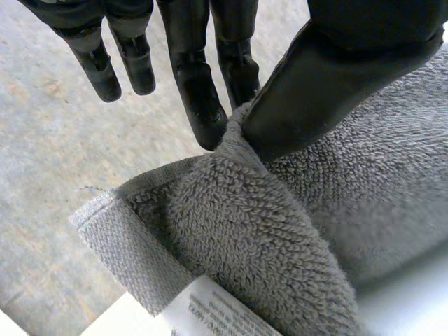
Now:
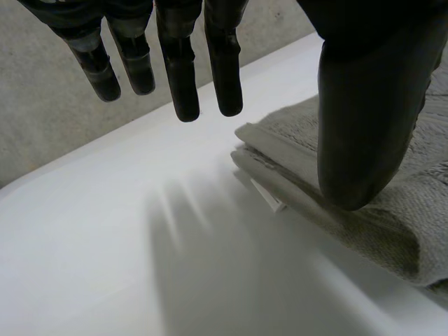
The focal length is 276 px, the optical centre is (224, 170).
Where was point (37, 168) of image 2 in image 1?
[99, 316]
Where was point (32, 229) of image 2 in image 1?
out of view
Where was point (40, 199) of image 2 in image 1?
out of view
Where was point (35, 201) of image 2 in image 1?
out of view
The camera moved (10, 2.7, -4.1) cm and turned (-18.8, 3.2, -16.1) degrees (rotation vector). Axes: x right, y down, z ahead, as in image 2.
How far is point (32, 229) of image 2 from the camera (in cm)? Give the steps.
In image 1: out of view, so can't triangulate
Estimated depth ~ 33.6 cm
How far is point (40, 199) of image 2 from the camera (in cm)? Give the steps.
In image 1: out of view, so can't triangulate
Estimated depth ~ 40.9 cm
